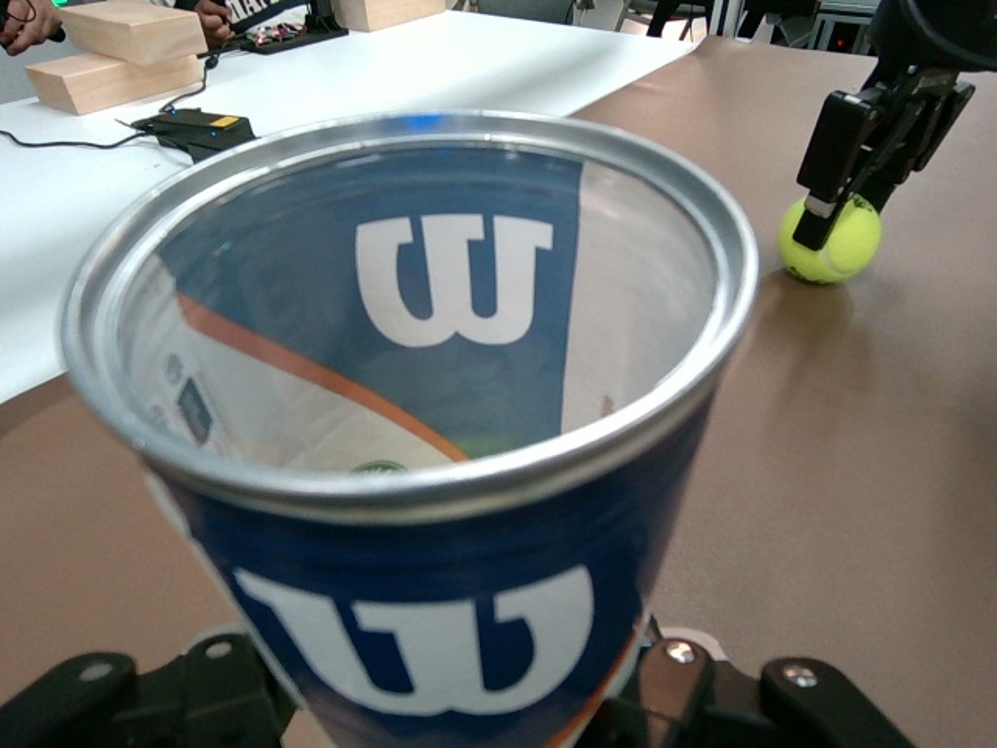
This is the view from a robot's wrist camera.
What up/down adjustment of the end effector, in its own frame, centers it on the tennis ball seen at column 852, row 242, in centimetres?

Up: 13.5 cm.

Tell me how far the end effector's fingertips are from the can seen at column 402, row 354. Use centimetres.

~7.2 cm.

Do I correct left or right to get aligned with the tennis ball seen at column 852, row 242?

Right.

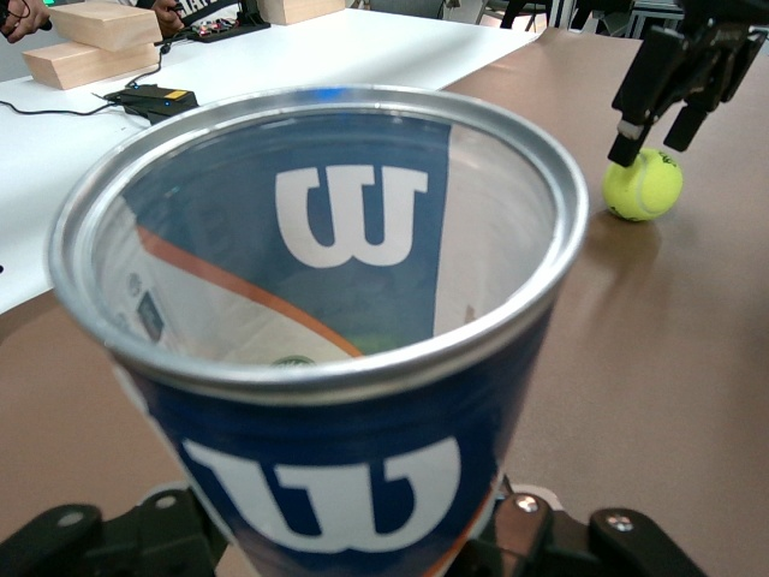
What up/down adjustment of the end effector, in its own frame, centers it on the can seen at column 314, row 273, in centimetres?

Up: 7.0 cm.

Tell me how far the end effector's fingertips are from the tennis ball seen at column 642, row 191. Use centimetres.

~38.1 cm.

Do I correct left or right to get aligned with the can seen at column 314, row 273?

Left.

